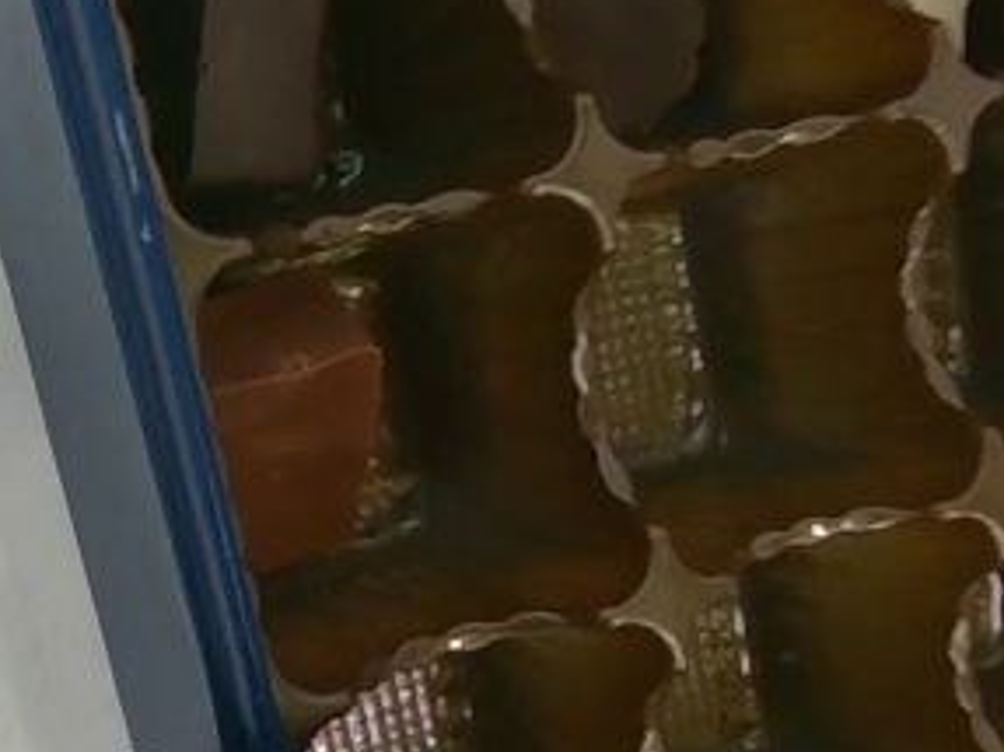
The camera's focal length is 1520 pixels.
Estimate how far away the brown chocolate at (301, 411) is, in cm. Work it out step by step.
True size ≈ 2.8 cm
Edge pixels: (271, 276), (332, 546)
Size in pixels = √((332 - 271)² + (546 - 276)²) = 277 px
Distance from the camera = focal length · true size / size in pixels = 1520 · 2.8 / 277 = 15.4 cm
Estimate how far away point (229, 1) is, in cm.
14.9
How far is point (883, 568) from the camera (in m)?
0.18
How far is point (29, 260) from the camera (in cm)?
15.7
